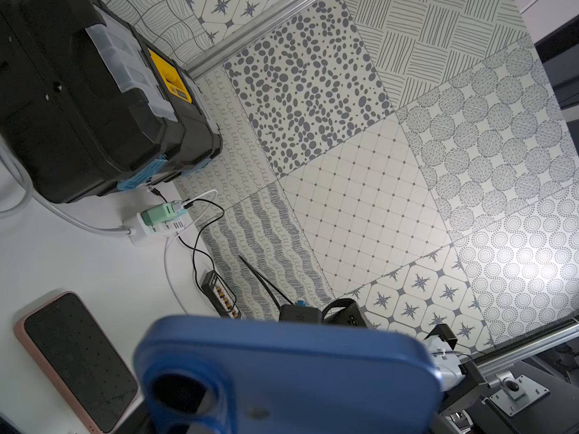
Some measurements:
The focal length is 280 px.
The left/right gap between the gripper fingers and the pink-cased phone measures 21.8 centimeters to the left.
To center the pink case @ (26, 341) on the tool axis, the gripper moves 24.2 centimeters to the left and 11.4 centimeters down.
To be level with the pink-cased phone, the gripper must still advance 15.6 centimeters.
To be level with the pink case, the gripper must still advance 13.3 centimeters.
